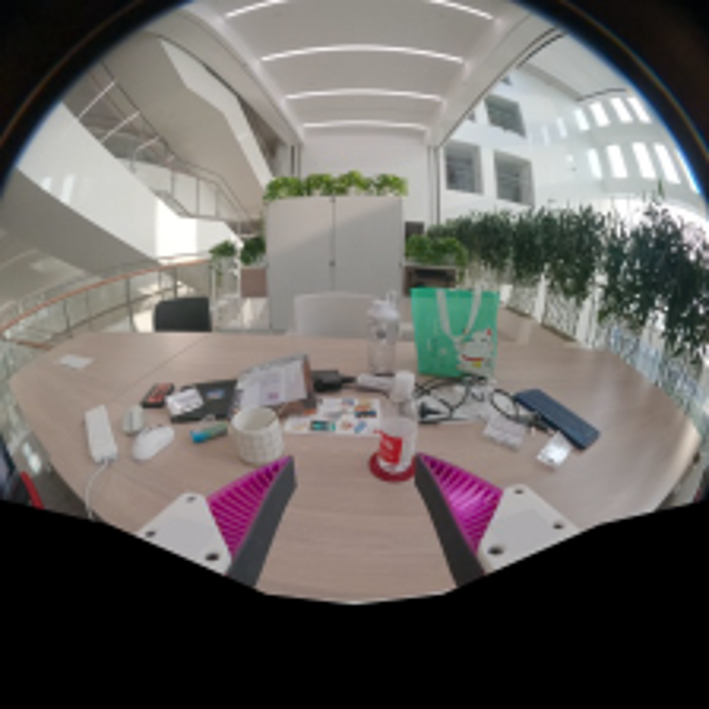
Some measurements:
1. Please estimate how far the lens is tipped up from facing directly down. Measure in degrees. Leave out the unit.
68
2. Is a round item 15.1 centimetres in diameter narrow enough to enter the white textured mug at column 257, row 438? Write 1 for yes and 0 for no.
0
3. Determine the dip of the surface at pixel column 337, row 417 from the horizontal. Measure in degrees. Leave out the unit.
4
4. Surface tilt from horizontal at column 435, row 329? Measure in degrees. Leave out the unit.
88
